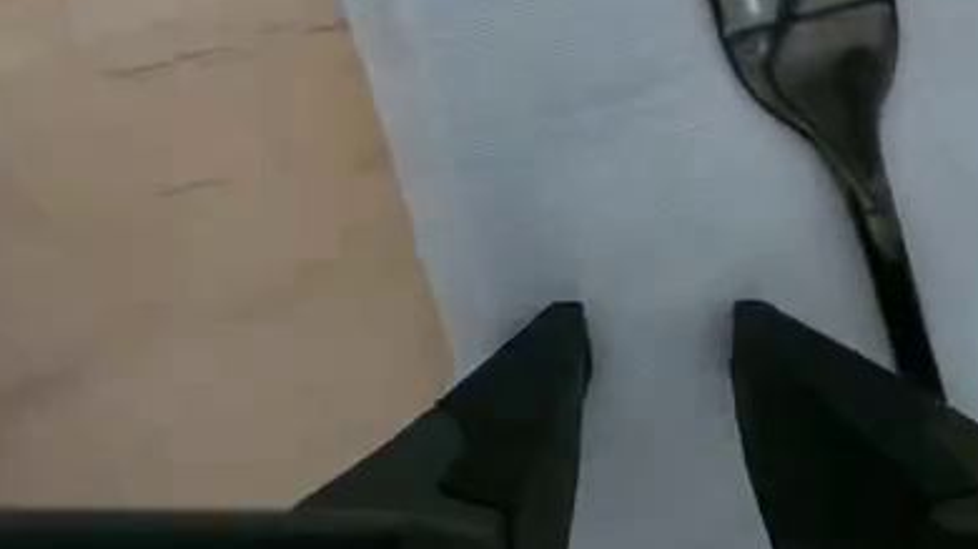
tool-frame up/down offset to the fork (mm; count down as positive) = -39
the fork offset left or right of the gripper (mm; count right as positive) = 21
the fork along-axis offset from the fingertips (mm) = 11
